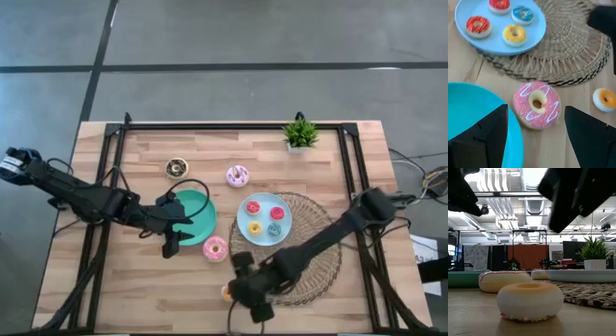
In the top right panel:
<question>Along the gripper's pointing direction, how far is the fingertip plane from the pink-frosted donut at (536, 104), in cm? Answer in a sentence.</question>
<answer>In the pointing direction, the distance still to close between the jaws and the pink-frosted donut at (536, 104) is 14.6 cm.</answer>
